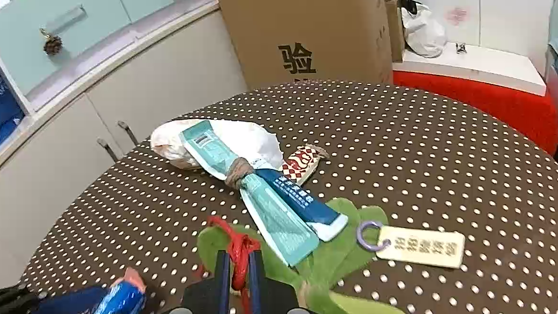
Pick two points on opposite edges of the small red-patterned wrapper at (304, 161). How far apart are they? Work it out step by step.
Physical span: about 2.4 cm
Edges: (294, 151), (314, 172)
Span in the image = sqrt((314 - 294)^2 + (172 - 151)^2) = 29 px
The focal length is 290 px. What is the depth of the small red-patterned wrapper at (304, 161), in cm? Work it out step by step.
Depth = focal length * physical span / span in the image = 290 * 2.4 / 29 = 24.0 cm
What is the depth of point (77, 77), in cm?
65.3
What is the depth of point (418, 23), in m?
0.861
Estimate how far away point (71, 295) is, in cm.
17.1
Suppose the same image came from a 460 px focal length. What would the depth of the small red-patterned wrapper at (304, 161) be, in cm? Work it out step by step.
Depth = focal length * physical span / span in the image = 460 * 2.4 / 29 = 38.1 cm
